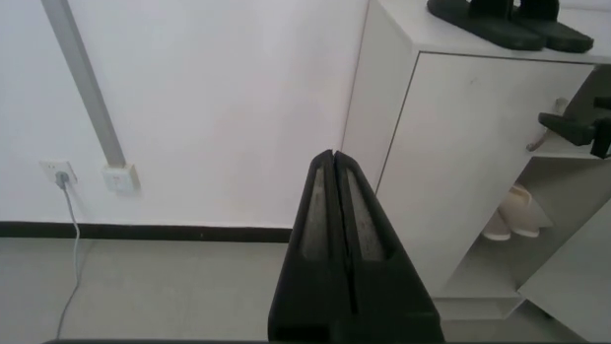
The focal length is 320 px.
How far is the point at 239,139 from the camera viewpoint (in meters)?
0.75

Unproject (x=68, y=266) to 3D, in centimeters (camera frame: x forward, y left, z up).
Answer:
(86.3, 64.9, -25.9)

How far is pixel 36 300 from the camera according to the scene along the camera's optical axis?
80.3 centimetres

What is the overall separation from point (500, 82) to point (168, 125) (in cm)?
63.7

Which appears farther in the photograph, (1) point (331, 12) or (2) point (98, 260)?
(2) point (98, 260)

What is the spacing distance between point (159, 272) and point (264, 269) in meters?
0.29

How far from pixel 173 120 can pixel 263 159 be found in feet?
0.72

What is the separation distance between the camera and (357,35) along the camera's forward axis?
616 millimetres

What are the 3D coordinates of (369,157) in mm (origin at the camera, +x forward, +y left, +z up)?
(537, -107, 25)

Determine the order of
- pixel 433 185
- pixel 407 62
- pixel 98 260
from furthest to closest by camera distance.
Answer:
1. pixel 98 260
2. pixel 433 185
3. pixel 407 62

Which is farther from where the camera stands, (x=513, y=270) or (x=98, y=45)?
(x=513, y=270)

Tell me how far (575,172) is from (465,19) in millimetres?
468

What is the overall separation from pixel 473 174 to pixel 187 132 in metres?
0.59

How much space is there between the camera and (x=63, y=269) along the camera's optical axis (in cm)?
85.6

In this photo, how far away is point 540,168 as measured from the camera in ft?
2.42

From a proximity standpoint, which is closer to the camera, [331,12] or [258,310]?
[331,12]

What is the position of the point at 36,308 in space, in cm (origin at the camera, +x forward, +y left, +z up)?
(79.1, 67.6, -34.3)

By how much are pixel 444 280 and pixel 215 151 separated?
24.43 inches

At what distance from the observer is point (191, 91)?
2.195ft

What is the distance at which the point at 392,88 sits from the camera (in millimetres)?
434

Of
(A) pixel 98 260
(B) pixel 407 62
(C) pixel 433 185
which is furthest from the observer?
(A) pixel 98 260

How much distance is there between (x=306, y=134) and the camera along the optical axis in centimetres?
74.5

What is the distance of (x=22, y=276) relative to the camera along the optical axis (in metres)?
0.84
